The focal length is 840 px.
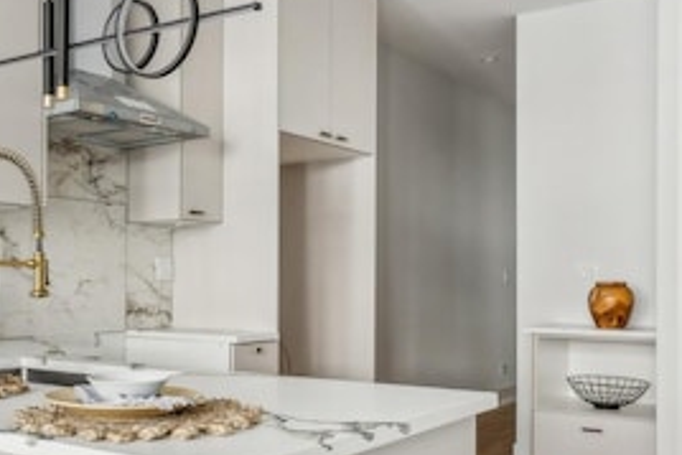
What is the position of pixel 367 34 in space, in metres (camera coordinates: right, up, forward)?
(0.11, 0.98, 4.50)

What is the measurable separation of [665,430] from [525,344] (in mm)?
895

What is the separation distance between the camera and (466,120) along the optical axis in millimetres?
6996

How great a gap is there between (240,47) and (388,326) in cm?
245

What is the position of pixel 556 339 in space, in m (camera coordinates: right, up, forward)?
(1.17, -0.64, 4.94)

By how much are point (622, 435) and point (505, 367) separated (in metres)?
3.23

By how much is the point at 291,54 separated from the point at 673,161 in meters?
1.78

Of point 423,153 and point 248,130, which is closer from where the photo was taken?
point 248,130

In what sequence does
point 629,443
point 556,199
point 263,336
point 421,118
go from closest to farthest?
point 263,336, point 629,443, point 556,199, point 421,118

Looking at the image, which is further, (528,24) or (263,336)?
(528,24)

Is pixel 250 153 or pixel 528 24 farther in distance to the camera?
pixel 528 24

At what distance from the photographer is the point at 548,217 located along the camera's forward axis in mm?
5010

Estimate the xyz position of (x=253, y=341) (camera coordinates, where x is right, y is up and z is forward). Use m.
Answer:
(-0.38, -0.49, 3.53)

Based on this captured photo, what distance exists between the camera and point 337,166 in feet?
15.0

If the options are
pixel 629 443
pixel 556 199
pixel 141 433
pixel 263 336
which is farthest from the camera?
pixel 556 199

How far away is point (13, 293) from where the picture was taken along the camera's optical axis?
124 inches

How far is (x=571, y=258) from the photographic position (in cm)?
493

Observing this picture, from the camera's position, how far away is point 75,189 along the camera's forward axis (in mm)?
3510

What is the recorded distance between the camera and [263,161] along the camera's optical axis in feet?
12.4

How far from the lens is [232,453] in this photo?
107 centimetres

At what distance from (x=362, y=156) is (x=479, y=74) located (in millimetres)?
2460

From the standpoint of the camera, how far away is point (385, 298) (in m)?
5.68

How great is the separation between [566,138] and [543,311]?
0.97m
